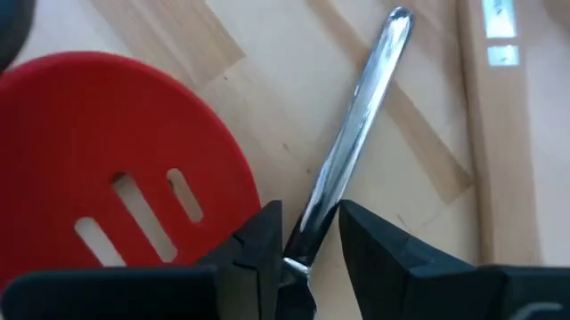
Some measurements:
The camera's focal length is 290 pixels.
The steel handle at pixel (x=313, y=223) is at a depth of 4 inches.
